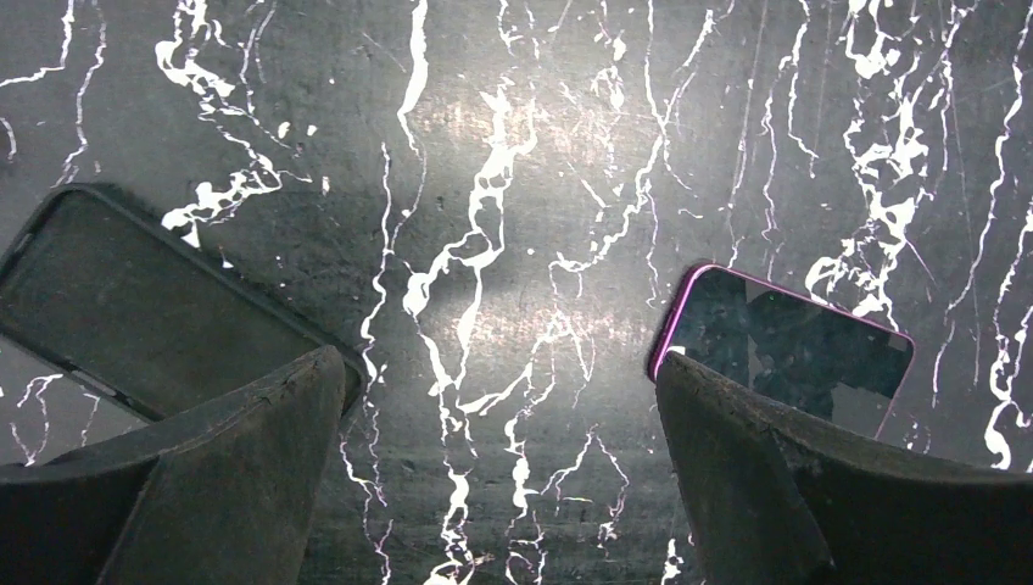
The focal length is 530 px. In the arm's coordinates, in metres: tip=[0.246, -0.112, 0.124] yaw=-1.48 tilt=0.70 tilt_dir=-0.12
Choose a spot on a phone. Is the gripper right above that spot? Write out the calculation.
Phone: pixel (815, 358)
Going straight down, the gripper lands at: (462, 292)
Offset right in the picture ≈ 0.192 m
Offset up in the picture ≈ -0.043 m
Picture right, in the arm's axes = (cos(yaw), sin(yaw)) = (cos(-1.48), sin(-1.48)) = (0.091, -0.996)
Picture up, in the arm's axes = (-sin(yaw), cos(yaw)) = (0.996, 0.091)
Move = offset right × picture right + offset up × picture up = 0.192 × (0.091, -0.996) + (-0.043) × (0.996, 0.091) = (-0.025, -0.195) m
Goal = tip + move = (0.246, -0.112) + (-0.025, -0.195) = (0.221, -0.307) m
Distance to move = √((-0.025)² + (-0.195)²) = 0.197 m
Lined up (within 0.02 m)? 0.197 ≥ 0.02, so no
